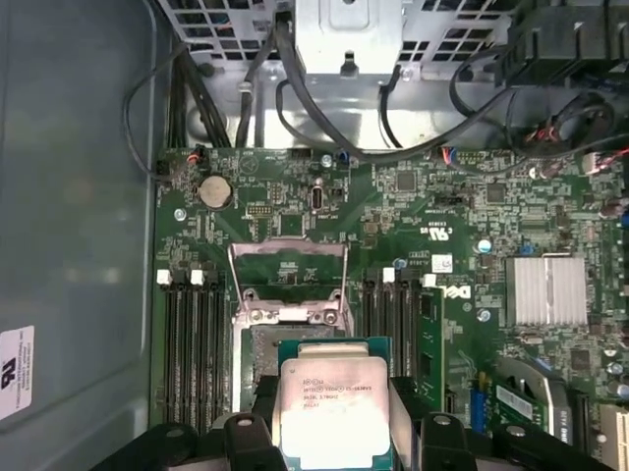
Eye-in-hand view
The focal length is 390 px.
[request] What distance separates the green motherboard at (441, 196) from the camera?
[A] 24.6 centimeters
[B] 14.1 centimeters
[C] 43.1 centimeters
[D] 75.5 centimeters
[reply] [A] 24.6 centimeters
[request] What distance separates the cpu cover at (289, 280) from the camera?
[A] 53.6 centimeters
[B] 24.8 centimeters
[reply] [B] 24.8 centimeters
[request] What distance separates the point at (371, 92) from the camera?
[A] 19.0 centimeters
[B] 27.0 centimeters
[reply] [B] 27.0 centimeters
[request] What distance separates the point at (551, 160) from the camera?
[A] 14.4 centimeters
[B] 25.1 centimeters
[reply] [B] 25.1 centimeters
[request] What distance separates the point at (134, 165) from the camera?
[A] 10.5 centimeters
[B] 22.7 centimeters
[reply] [B] 22.7 centimeters
